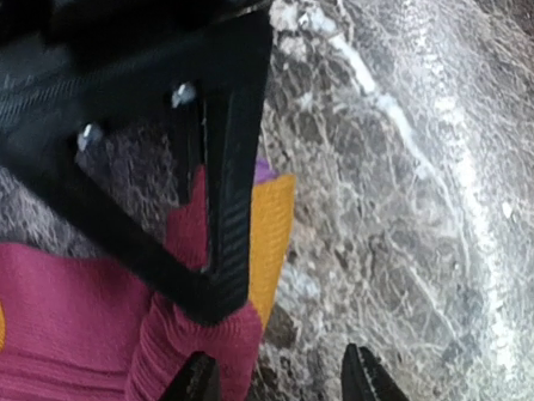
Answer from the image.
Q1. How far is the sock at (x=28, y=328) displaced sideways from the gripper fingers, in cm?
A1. left 10.0

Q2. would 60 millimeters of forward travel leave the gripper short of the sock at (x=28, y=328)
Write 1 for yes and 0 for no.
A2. 0

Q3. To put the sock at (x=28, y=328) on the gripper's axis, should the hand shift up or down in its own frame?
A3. down

